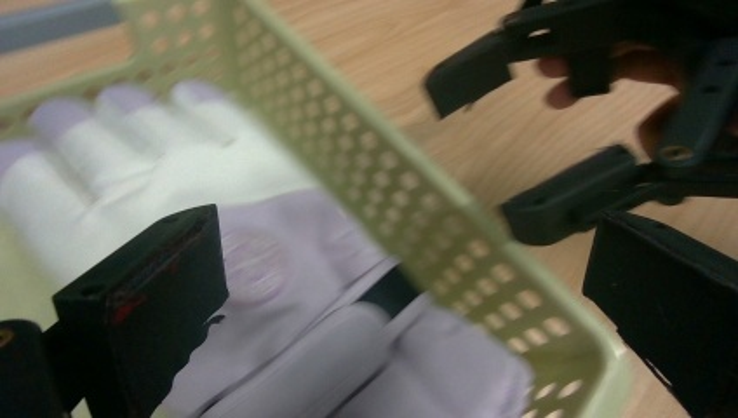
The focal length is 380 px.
Checking: how far is the surface at (x=679, y=150) from my camera right now? 104 millimetres
Report the depth value at the surface at (x=690, y=263). 65 millimetres
Hey, which is nearer the camera, the surface at (x=493, y=143) or the surface at (x=295, y=337)? the surface at (x=295, y=337)
Which sits in front relative to the camera, the surface at (x=420, y=168) or the surface at (x=93, y=37)? the surface at (x=420, y=168)
